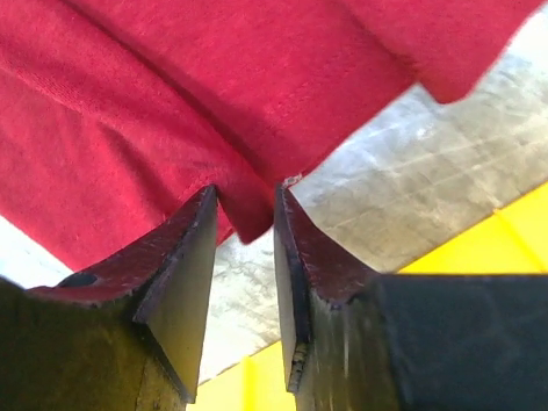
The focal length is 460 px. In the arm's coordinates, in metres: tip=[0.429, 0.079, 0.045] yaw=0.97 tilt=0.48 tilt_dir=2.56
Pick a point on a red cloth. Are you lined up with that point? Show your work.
Red cloth: at (113, 38)
Going straight down, the gripper lands at: (245, 177)
Offset right in the picture ≈ -0.045 m
Offset up in the picture ≈ 0.047 m
Picture right, in the arm's axes = (cos(yaw), sin(yaw)) = (cos(0.97), sin(0.97)) = (0.565, 0.825)
Picture up, in the arm's axes = (-sin(yaw), cos(yaw)) = (-0.825, 0.565)
Move = offset right · picture right + offset up · picture up = -0.045 · (0.565, 0.825) + 0.047 · (-0.825, 0.565) = (-0.064, -0.011) m
Goal = tip + move = (0.429, 0.079) + (-0.064, -0.011) = (0.365, 0.068) m
Distance to move = √((-0.064)² + (-0.011)²) = 0.065 m
Lined up (within 0.02 m)? 0.065 ≥ 0.02, so no
